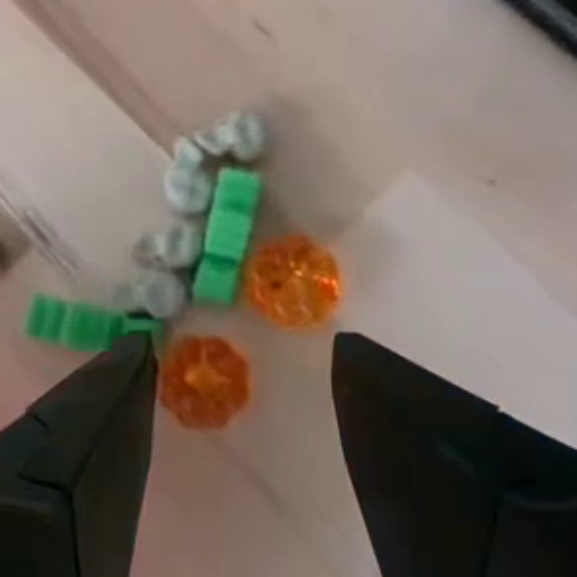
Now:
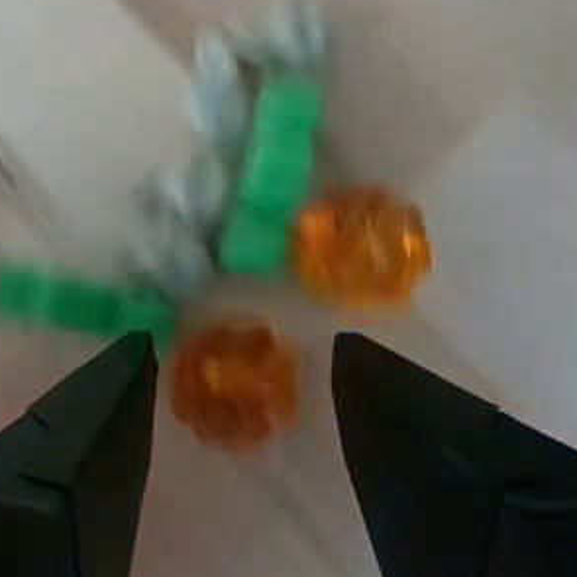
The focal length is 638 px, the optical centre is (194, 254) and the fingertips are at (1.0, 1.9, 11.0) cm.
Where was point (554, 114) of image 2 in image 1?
[438, 184]
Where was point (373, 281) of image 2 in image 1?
[300, 307]
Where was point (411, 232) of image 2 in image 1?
[328, 272]
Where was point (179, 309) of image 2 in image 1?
[165, 329]
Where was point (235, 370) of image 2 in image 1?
[206, 372]
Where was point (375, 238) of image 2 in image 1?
[302, 276]
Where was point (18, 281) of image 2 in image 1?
[51, 310]
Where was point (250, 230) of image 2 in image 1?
[211, 274]
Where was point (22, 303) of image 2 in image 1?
[54, 326]
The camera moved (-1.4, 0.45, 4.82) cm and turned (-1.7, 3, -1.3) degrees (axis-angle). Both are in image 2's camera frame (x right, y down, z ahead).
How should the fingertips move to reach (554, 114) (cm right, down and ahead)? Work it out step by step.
In image 1: (438, 184)
Lens distortion: small
With the camera's turn undone = (438, 184) rotated by (1.7, -3, 1.3) degrees = (403, 171)
Shift in x = 403 - 554 = -151 px
Pixels from centre = 403 - 194 = 209 px
Depth = (focal length * move right - pixels from centre * move ahead) / shift = (638 * (-1.4) - 209 * 4.82) / (-151) = (-893.2 - 1007.38) / (-151) = -1900.58 / (-151) = 12.6 cm
Right of the camera = (x - centre x) * depth / focal length = (554 - 194) * 12.6 / 638 = 7.1 cm
Down from the camera = (y - centre y) * depth / focal length = (114 - 254) * 12.6 / 638 = -2.8 cm
Offset = (right, down, depth) - fingertips = (7.1, -2.8, 12.6) - (1.0, 1.9, 11.0) = (6.1, -4.7, 1.6) cm
If I closed now, would that point be between the fingertips? no
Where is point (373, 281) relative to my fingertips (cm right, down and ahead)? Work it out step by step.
In image 1: (300, 307)
Lens distortion: small
With the camera's turn undone = (300, 307) rotated by (1.7, -3, 1.3) degrees = (265, 290)
Shift in x = 265 - 373 = -108 px
Pixels from centre = 265 - 194 = 71 px
Depth = (focal length * move right - pixels from centre * move ahead) / shift = (638 * (-1.4) - 71 * 4.82) / (-108) = (-893.2 - 342.22) / (-108) = -1235.42 / (-108) = 11.4 cm
Right of the camera = (x - centre x) * depth / focal length = (373 - 194) * 11.4 / 638 = 3.2 cm
Down from the camera = (y - centre y) * depth / focal length = (281 - 254) * 11.4 / 638 = 0.5 cm
Offset = (right, down, depth) - fingertips = (3.2, 0.5, 11.4) - (1.0, 1.9, 11.0) = (2.2, -1.4, 0.4) cm
If I closed now, would that point be between the fingertips? maybe
